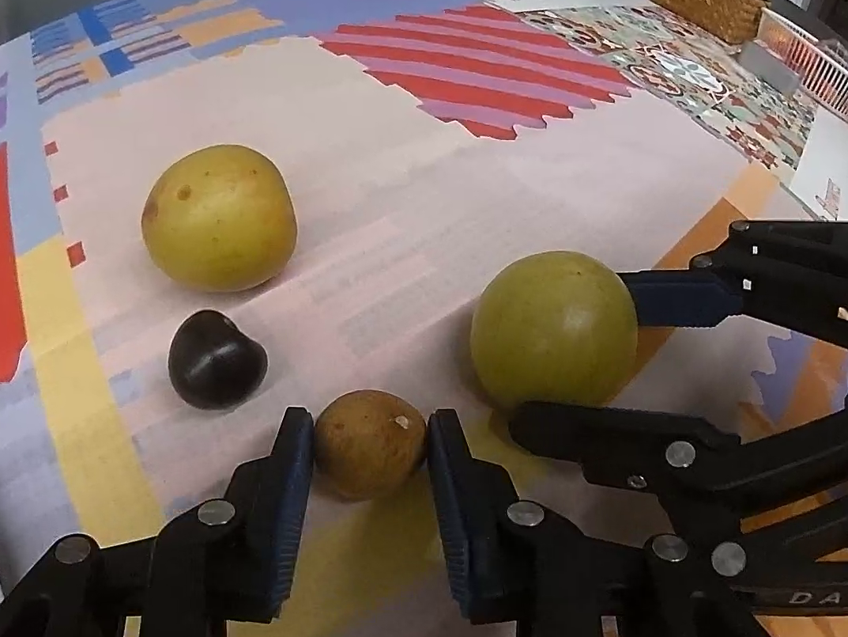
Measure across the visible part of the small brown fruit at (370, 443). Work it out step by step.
Physical span: about 2.6 cm
Opposite edges: (370, 390), (370, 498)
Span in the image = 498 - 390 = 108 px
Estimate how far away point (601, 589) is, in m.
0.063
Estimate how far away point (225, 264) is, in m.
0.137
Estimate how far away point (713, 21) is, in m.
0.500
